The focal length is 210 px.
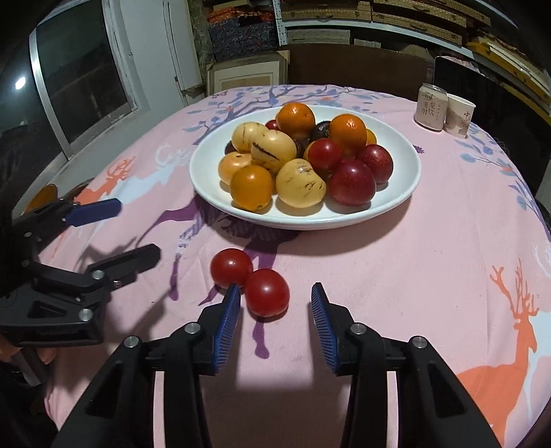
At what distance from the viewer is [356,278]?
0.479ft

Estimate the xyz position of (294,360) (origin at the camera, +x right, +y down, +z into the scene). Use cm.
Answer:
(1.1, 7.9, 11.6)

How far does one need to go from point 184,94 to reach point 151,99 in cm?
28.4

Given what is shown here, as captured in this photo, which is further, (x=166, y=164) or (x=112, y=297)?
(x=166, y=164)

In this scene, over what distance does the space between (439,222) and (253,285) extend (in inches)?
7.32

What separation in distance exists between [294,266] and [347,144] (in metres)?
0.12

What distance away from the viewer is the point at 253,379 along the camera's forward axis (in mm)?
111

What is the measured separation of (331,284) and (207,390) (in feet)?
0.38

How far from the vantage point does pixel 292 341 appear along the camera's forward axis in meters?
0.12

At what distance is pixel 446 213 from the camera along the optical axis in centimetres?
17.1

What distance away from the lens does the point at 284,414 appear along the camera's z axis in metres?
0.09

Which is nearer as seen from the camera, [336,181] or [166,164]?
[336,181]

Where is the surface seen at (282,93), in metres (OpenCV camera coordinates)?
(0.014, -0.366, 0.463)

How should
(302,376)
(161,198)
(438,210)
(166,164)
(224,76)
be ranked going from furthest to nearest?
(224,76) > (166,164) > (161,198) > (438,210) > (302,376)

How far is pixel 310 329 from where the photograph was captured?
12.8 cm

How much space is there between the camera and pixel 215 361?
0.06 m

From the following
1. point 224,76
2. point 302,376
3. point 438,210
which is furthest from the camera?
point 224,76

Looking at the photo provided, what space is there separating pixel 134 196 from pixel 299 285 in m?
0.26

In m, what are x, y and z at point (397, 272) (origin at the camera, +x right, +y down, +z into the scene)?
(0.093, 0.029, 0.143)

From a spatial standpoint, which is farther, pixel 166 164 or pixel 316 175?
pixel 166 164

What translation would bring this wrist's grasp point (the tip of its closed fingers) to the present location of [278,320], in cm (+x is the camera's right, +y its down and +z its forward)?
(0.0, 2.1, 0.6)

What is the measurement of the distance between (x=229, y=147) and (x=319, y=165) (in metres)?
0.13

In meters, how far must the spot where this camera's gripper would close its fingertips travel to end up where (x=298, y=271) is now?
0.03

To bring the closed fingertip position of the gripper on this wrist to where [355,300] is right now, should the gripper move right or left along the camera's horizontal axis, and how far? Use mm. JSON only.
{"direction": "right", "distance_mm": 53}

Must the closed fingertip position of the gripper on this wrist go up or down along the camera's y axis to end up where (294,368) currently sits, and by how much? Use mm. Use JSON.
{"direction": "down", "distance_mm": 46}

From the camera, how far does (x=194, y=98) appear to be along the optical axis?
4.233 ft

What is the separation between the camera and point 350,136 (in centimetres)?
17.5
